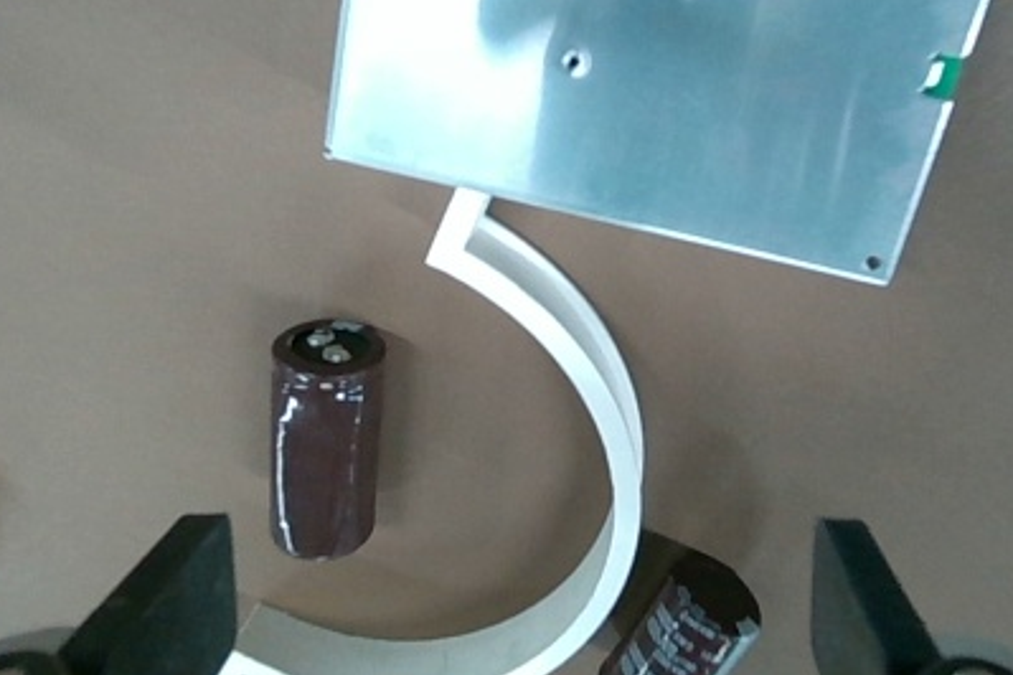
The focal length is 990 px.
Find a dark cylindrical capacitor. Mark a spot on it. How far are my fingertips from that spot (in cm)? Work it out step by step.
Where the fingertips would meet: pixel (522, 573), depth ≈ 16.4 cm
Dark cylindrical capacitor: pixel (326, 361), depth ≈ 26.1 cm
Forward = object depth - fingertip depth = 26.1 - 16.4 = 9.7 cm
Right of the fingertips ≈ -5.8 cm
Down from the fingertips ≈ -2.0 cm
Distance = sqrt(forward^2 + right^2 + down^2) = sqrt(9.7^2 + (-5.8)^2 + (-2.0)^2) = 11.5 cm
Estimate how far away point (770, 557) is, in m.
0.292
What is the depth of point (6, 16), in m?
0.256
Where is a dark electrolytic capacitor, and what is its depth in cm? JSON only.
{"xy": [696, 628], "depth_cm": 26.9}
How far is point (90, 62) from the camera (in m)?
0.259
